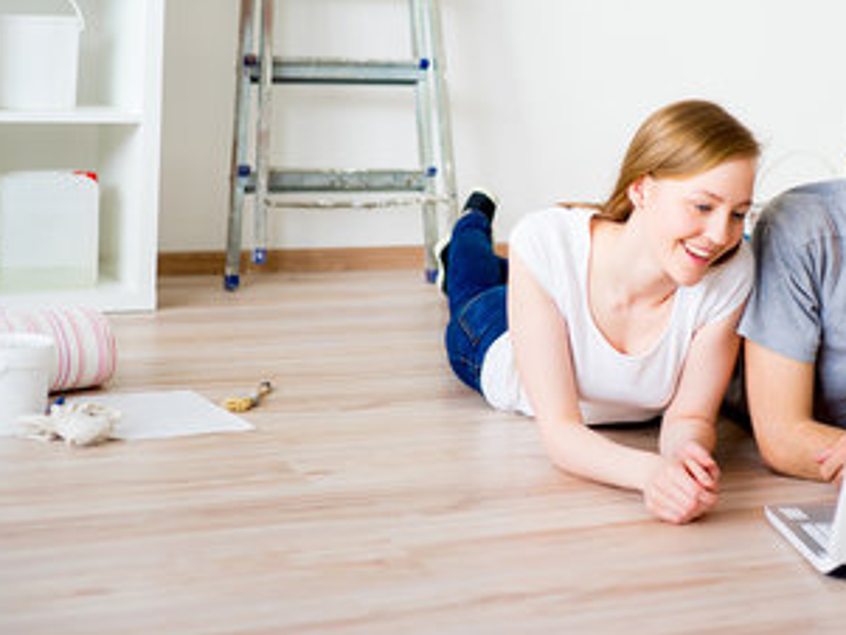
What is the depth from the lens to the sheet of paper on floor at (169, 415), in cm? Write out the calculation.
Opposite edges: (85, 397), (253, 427)
Physical size parallel to the image plane ≈ 26.9 cm
Size in the image = √((253 − 85)² + (427 − 397)²) = 171 px
Focal length ≈ 1420 px
Depth = focal length × physical size / size in the image = 1420 × 26.9 / 171 = 223.4 cm
